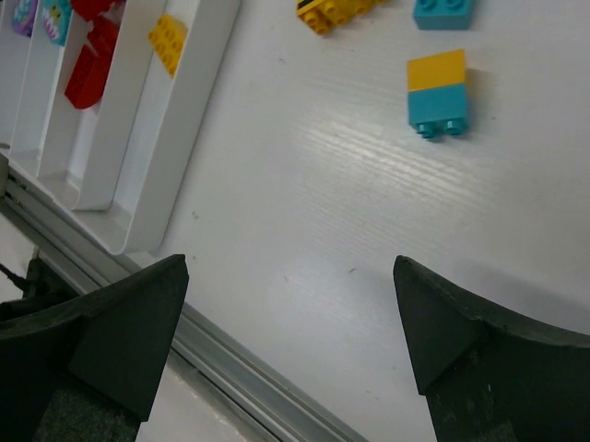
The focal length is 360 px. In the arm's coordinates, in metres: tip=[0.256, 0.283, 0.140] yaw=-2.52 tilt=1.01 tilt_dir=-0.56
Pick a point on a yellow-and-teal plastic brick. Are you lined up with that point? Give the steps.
Yellow-and-teal plastic brick: pixel (437, 93)
Spot straight below the gripper: (386, 250)
Offset right in the image ≈ 0.042 m
Offset up in the image ≈ 0.093 m
Image right, in the arm's axes = (cos(yaw), sin(yaw)) = (cos(-2.52), sin(-2.52)) = (-0.813, -0.582)
Image up, in the arm's axes = (-sin(yaw), cos(yaw)) = (0.582, -0.813)
Move = offset right × image right + offset up × image up = 0.042 × (-0.813, -0.582) + 0.093 × (0.582, -0.813) = (0.020, -0.100) m
Goal = tip + move = (0.256, 0.283) + (0.020, -0.100) = (0.276, 0.183) m
Length of the move = √(0.020² + (-0.100)²) = 0.102 m
Lined up (within 0.02 m)? 0.102 ≥ 0.02, so no
